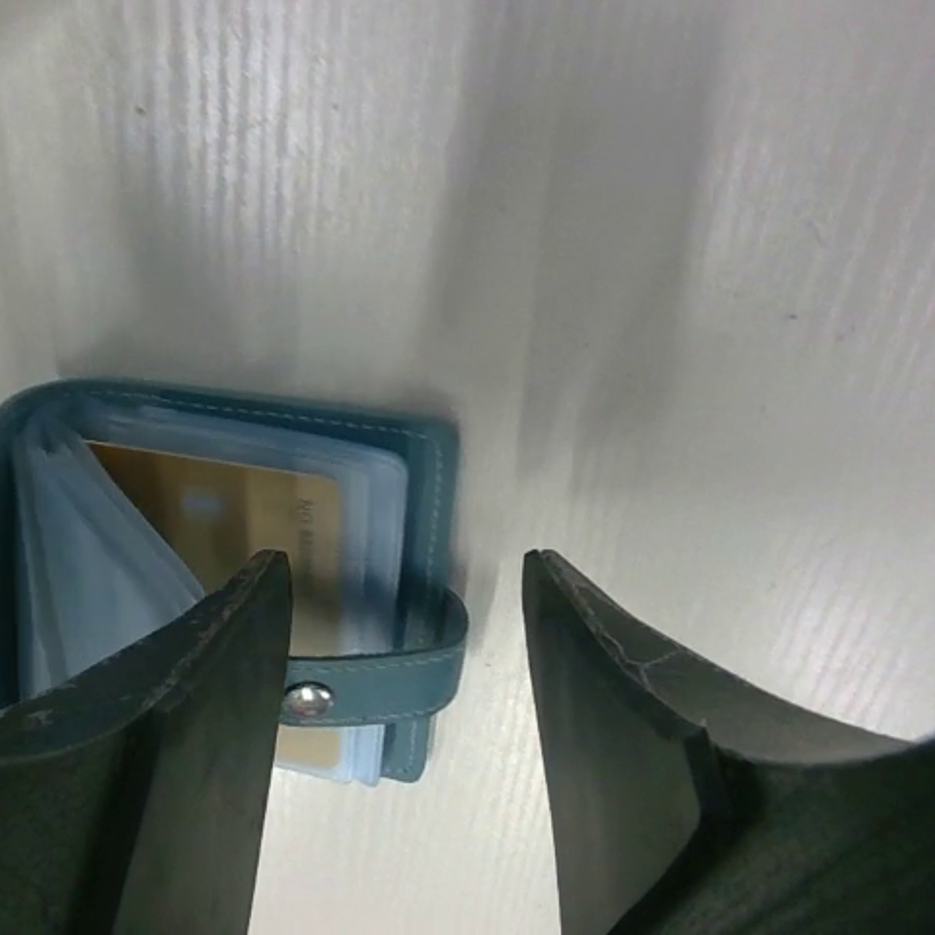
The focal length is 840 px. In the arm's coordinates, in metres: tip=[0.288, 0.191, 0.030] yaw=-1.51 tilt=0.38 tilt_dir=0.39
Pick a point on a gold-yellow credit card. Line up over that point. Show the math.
Gold-yellow credit card: pixel (230, 511)
Where the gripper would land: (412, 525)
Gap right in the image ≈ -0.035 m
Gap up in the image ≈ 0.001 m
Image right, in the arm's axes = (cos(yaw), sin(yaw)) = (cos(-1.51), sin(-1.51)) = (0.061, -0.998)
Image up, in the arm's axes = (-sin(yaw), cos(yaw)) = (0.998, 0.061)
Move = gap right × image right + gap up × image up = -0.035 × (0.061, -0.998) + 0.001 × (0.998, 0.061) = (-0.001, 0.035) m
Goal = tip + move = (0.288, 0.191) + (-0.001, 0.035) = (0.287, 0.226) m
Length of the move = √((-0.001)² + 0.035²) = 0.035 m
Already lined up (within 0.02 m)? 0.035 ≥ 0.02, so no
